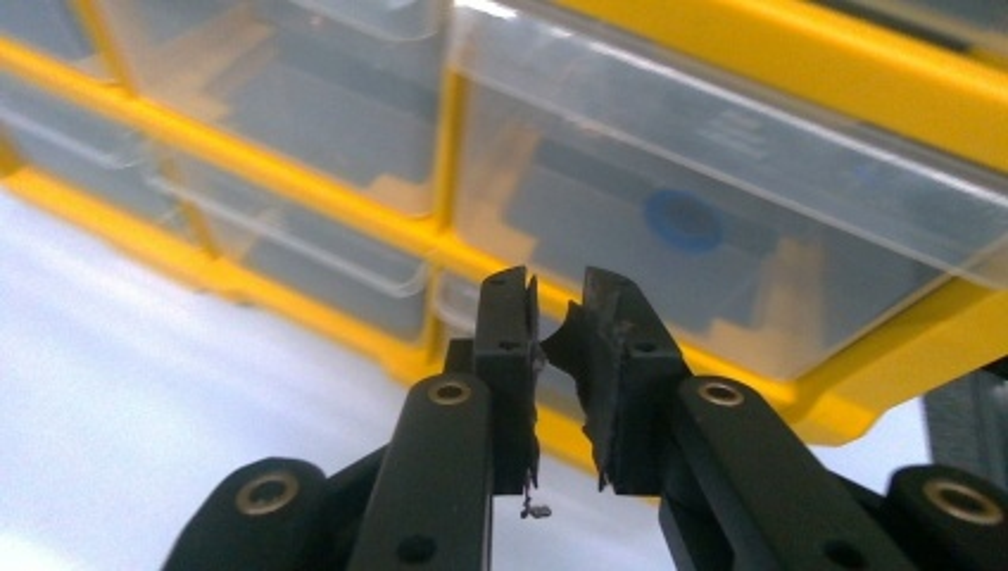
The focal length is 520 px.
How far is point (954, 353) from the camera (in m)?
0.114
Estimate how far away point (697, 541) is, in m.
0.071
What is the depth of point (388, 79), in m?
0.131
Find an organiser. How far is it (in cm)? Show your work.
Location: (783, 220)
Opposite edges: (466, 120), (925, 291)
Span in pixels = √((925 − 466)² + (291 − 120)²) = 490 px
Physical span ≈ 11.2 cm
Depth = focal length × physical span ÷ span in pixels = 520 × 11.2 ÷ 490 = 11.9 cm
